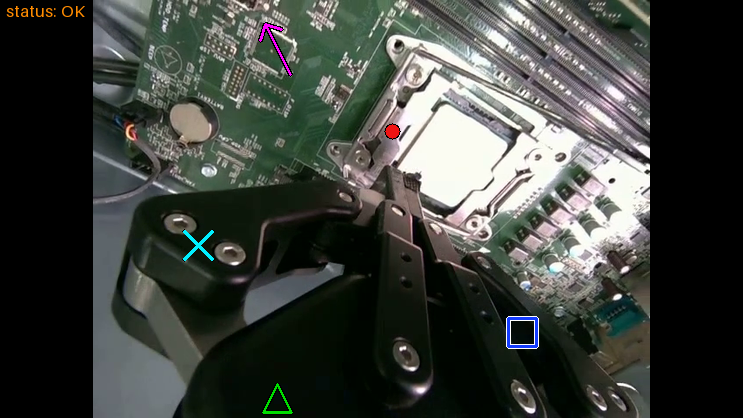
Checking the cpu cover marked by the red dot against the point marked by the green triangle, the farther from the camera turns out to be the cpu cover marked by the red dot.
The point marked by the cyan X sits seven centimetres from the camera.
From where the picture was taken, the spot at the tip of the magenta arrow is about fourteen centimetres away.
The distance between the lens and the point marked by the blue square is ten centimetres.
